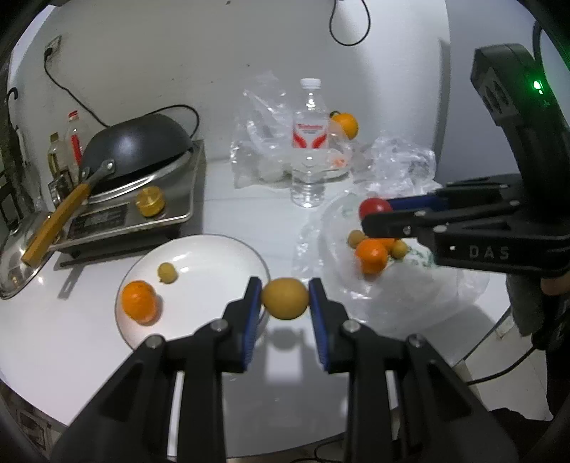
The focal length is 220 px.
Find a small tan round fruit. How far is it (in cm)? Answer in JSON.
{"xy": [285, 298], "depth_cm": 10.8}
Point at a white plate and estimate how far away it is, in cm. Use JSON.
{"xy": [214, 249], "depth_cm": 27.0}
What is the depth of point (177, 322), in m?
0.193
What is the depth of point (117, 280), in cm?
24.1
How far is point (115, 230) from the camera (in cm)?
23.4
